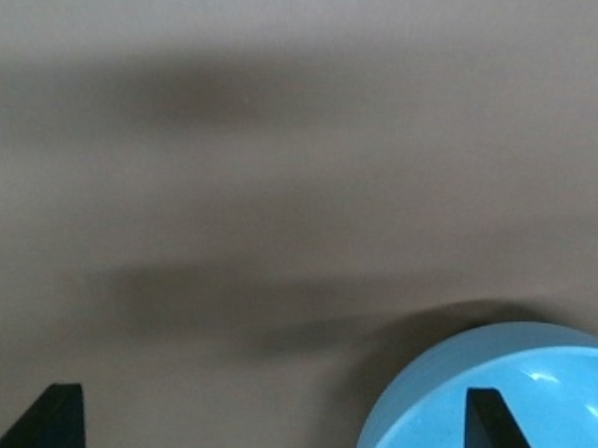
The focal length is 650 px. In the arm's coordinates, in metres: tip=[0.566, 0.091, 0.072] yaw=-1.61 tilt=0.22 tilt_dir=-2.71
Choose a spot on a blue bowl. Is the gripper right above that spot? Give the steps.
Blue bowl: at (597, 408)
Going straight down, the gripper lands at: (268, 261)
Gap right in the picture ≈ 0.131 m
Gap up in the picture ≈ -0.068 m
Picture right, in the arm's axes = (cos(yaw), sin(yaw)) = (cos(-1.61), sin(-1.61)) = (-0.039, -0.999)
Picture up, in the arm's axes = (-sin(yaw), cos(yaw)) = (0.999, -0.039)
Move = gap right × picture right + gap up × picture up = 0.131 × (-0.039, -0.999) + (-0.068) × (0.999, -0.039) = (-0.073, -0.128) m
Target = tip + move = (0.566, 0.091) + (-0.073, -0.128) = (0.493, -0.037) m
Length of the move = √((-0.073)² + (-0.128)²) = 0.147 m
Lined up (within 0.02 m)? 0.147 ≥ 0.02, so no
